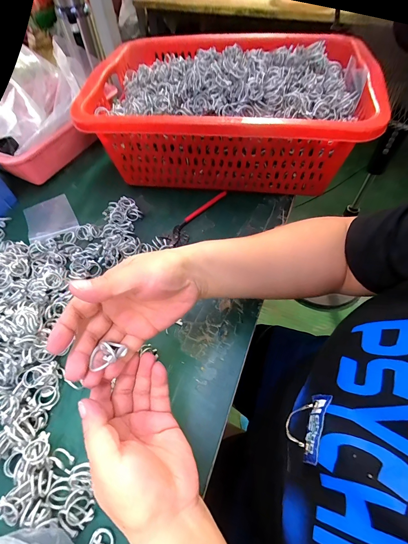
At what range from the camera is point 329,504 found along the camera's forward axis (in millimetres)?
175

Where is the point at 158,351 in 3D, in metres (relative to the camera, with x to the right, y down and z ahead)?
(-0.058, 0.102, 0.343)

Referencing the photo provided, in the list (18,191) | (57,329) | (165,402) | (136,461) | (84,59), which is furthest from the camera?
(84,59)

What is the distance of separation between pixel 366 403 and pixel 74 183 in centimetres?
57.6

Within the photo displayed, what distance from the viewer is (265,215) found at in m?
0.46

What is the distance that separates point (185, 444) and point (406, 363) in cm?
18.1

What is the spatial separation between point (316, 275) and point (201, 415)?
204mm

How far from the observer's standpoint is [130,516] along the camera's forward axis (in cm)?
16.9

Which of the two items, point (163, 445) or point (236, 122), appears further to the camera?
point (236, 122)

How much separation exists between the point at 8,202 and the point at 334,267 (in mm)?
561

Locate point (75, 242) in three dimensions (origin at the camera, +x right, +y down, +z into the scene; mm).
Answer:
(-216, -50, 450)

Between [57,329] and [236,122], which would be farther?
[236,122]

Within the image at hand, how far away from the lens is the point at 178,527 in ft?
0.59

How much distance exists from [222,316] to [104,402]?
179 mm

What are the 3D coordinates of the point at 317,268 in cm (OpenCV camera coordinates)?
(12.3, -0.3, 29.1)

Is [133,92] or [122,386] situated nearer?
[122,386]

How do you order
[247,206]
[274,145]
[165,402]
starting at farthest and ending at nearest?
[247,206] → [274,145] → [165,402]

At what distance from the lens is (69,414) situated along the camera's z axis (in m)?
0.32

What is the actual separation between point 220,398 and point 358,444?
0.518ft

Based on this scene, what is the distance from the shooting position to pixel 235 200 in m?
0.48

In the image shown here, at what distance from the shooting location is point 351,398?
20.6cm

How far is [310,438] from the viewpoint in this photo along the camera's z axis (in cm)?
21.5

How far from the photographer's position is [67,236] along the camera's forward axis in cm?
45.2
